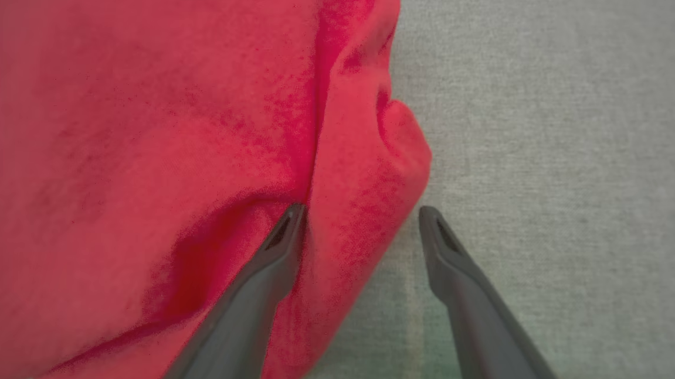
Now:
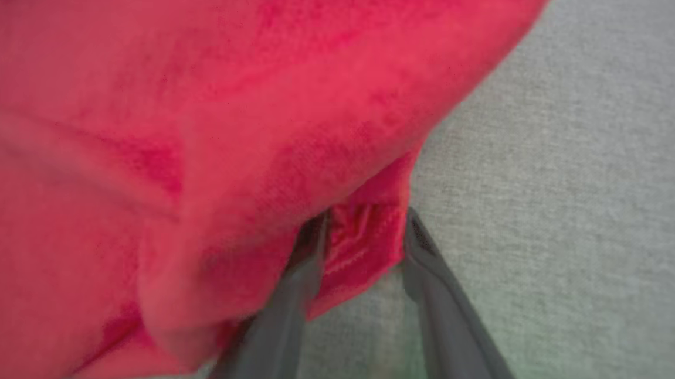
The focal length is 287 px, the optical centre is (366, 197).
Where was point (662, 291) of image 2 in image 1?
[454, 97]
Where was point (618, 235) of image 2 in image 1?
[424, 73]
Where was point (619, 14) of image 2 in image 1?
out of view
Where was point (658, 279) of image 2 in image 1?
[452, 91]
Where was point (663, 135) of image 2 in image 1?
[462, 11]
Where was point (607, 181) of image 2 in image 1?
[418, 46]
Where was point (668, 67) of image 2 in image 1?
out of view
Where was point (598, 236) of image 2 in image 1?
[410, 77]
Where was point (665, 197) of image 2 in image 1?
[459, 46]
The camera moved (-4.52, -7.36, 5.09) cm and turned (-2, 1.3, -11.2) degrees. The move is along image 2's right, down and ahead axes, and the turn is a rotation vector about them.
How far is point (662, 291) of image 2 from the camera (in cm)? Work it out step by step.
In image 1: (454, 97)
Lens distortion: too large to triangulate
Depth ≈ 8.6 cm
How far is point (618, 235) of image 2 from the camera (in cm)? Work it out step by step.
In image 1: (424, 73)
Lens distortion: too large to triangulate
Depth ≈ 9.2 cm
